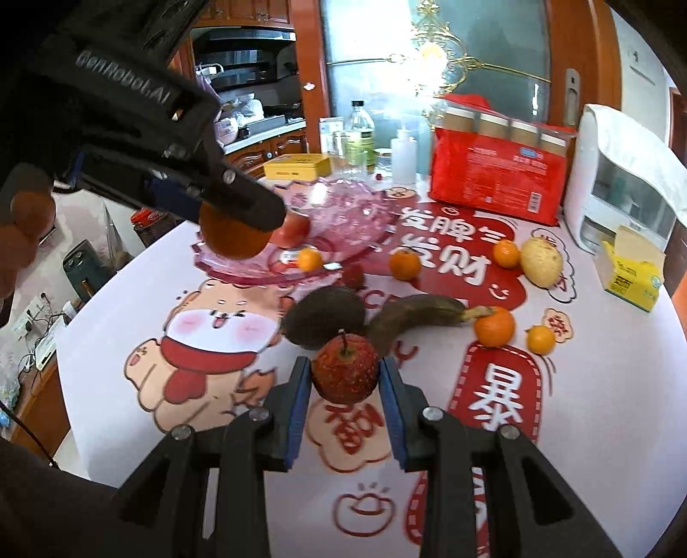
Could you tell me whether the red apple seen at (345,369) would fit into a gap 50 millimetres wide? -> yes
Tell me how far into the scene the red apple seen at (345,369) sits, measured from the camera. -> around 105 millimetres
